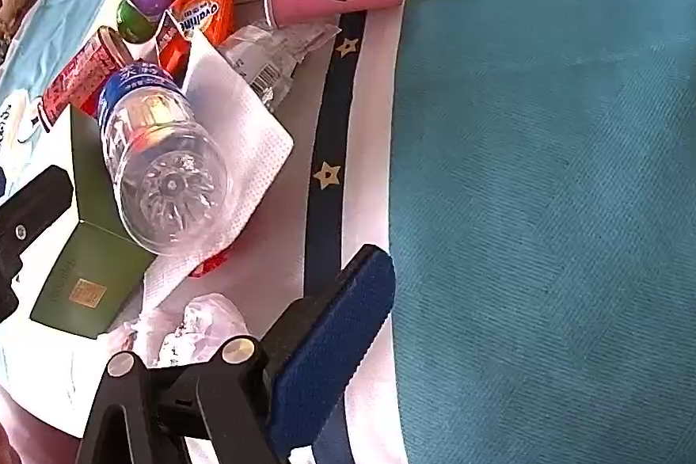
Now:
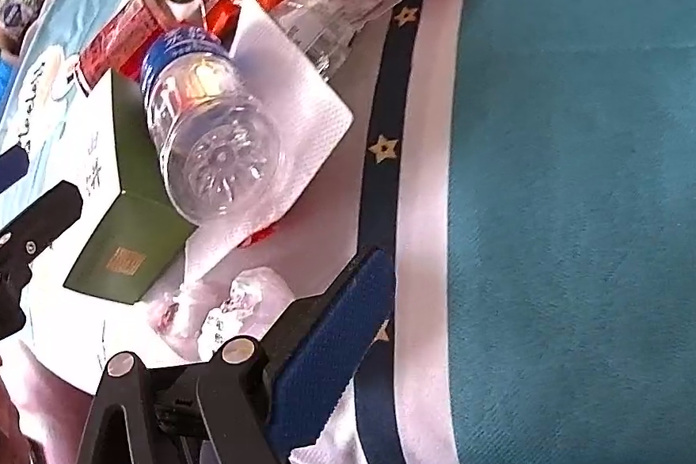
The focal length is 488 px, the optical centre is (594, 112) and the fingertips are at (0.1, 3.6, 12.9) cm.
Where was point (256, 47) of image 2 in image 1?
[205, 80]
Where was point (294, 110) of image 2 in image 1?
[240, 140]
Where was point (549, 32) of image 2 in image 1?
[482, 53]
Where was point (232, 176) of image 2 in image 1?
[182, 204]
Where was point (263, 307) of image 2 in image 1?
[214, 331]
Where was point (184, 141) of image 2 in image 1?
[135, 169]
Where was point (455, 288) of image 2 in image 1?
[398, 307]
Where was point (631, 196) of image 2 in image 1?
[567, 208]
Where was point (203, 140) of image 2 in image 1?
[153, 167]
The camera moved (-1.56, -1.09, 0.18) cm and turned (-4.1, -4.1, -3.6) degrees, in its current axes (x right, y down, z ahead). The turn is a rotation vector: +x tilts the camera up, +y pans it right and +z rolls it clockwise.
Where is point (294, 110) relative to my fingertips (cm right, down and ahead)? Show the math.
Match in image 1: (240, 140)
Lens distortion: significant, but it mostly cancels in the depth
With the camera's turn undone = (240, 140) rotated by (4.1, 4.1, 3.6) degrees = (291, 84)
Shift in y = 84 - 110 = -26 px
Pixels from centre = 84 - 112 = -28 px
Depth = (focal length × move down - pixels from centre × move ahead) / shift = (488 × (-1.09) - (-28) × 0.18) / (-26) = (-531.92 - (-5.04)) / (-26) = -526.88 / (-26) = 20.3 cm
Right of the camera ≈ -14.4 cm
Down from the camera ≈ -0.1 cm
Offset = (right, down, depth) - fingertips = (-14.4, -0.1, 20.3) - (0.1, 3.6, 12.9) = (-14.5, -3.7, 7.4) cm
Between the fingers? no
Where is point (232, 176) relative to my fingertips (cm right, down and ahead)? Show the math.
Match in image 1: (182, 204)
Lens distortion: too large to triangulate
Estimated depth ≈ 17.8 cm
Right of the camera ≈ -16.7 cm
Down from the camera ≈ 3.0 cm
Offset = (right, down, depth) - fingertips = (-16.7, 3.0, 17.8) - (0.1, 3.6, 12.9) = (-16.8, -0.6, 4.9) cm
Between the fingers? no
